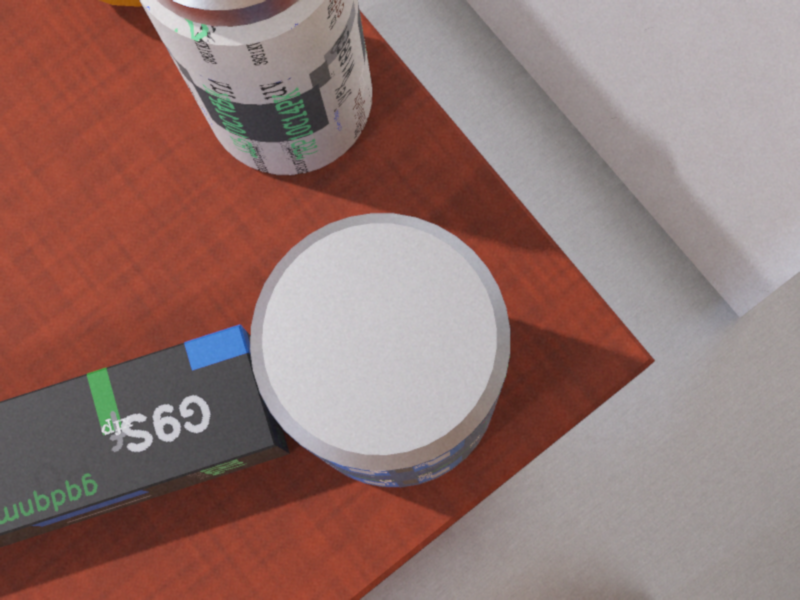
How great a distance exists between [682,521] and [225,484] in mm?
708

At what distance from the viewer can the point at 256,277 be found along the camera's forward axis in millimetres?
476

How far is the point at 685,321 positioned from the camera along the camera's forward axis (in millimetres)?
1122

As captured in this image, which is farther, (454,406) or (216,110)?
(216,110)

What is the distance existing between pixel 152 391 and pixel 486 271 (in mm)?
133

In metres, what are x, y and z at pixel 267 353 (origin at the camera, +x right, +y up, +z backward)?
(-0.037, -0.015, -0.358)

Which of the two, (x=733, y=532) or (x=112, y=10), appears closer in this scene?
(x=112, y=10)

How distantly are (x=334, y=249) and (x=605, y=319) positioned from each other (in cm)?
14.2

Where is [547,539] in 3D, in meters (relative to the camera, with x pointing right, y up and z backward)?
(0.126, -0.205, -1.091)

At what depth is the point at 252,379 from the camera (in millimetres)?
430

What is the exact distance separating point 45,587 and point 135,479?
66 millimetres

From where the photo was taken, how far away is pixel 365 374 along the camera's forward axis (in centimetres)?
35.6

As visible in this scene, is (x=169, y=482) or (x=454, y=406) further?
(x=169, y=482)

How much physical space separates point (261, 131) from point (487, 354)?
0.123m

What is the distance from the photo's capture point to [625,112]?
1.022 meters

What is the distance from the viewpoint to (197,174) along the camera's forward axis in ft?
1.588

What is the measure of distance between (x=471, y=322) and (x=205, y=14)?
11.1 cm

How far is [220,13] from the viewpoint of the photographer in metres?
0.339

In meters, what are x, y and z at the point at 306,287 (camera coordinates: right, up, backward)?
(-0.027, 0.004, -0.362)

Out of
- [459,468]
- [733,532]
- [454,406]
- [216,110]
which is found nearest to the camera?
[454,406]

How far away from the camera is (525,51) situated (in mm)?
1137

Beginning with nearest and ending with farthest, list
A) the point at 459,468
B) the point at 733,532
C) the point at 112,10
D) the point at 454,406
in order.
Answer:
the point at 454,406 < the point at 459,468 < the point at 112,10 < the point at 733,532

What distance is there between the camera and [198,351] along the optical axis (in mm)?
433
